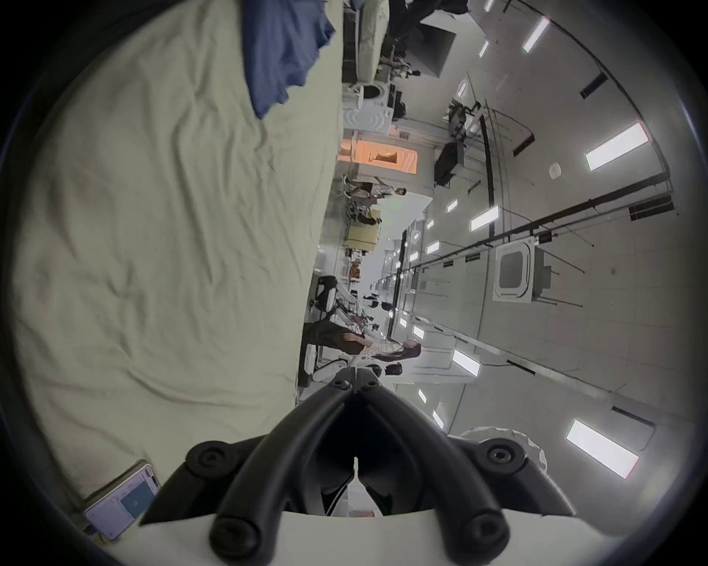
Q: Say which is more distant from the camera: the spot at pixel <197, 291> or the spot at pixel <452, 313>.
A: the spot at pixel <452, 313>
Q: Identify the one closer to the camera: the spot at pixel <413, 142> or the spot at pixel <396, 364>.
A: the spot at pixel <396, 364>
Q: The spot at pixel <294, 356> or the spot at pixel <481, 200>: which one is farther away from the camera?
A: the spot at pixel <481, 200>
Q: Is the spot at pixel <506, 425> less than 8 feet out from the lens?
A: no
